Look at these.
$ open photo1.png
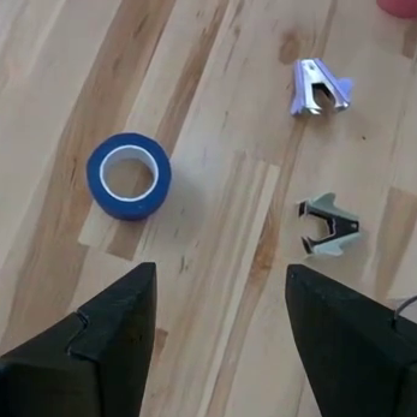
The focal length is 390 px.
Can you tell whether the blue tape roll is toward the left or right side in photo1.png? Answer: left
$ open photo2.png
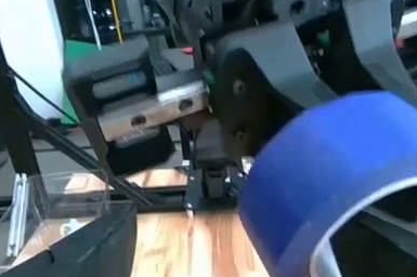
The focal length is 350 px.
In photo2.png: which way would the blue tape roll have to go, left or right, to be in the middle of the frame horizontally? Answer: left
